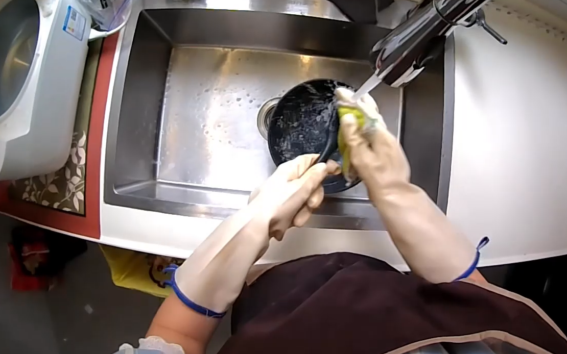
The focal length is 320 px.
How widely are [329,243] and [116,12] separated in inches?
21.66

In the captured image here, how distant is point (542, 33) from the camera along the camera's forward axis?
0.51 m

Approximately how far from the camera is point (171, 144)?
0.73 m

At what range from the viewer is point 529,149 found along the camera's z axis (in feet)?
1.80

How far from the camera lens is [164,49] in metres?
0.70

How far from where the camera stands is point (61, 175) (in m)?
0.51

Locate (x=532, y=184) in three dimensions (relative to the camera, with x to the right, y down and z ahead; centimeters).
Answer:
(55.5, 3.0, 54.7)

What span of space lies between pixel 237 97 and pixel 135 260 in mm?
481

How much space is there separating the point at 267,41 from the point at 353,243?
2.264ft

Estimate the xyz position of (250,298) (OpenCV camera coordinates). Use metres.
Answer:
(-0.049, 0.173, 0.421)

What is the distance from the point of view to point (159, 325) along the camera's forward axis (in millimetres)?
341

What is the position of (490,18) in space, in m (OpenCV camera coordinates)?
(0.462, -0.355, 0.529)

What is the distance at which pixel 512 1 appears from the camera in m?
0.49

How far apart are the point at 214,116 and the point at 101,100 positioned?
0.30 metres

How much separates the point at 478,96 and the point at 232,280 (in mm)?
565

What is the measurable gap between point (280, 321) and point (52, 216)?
535mm

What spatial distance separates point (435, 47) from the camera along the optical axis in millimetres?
220

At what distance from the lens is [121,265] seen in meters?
0.67
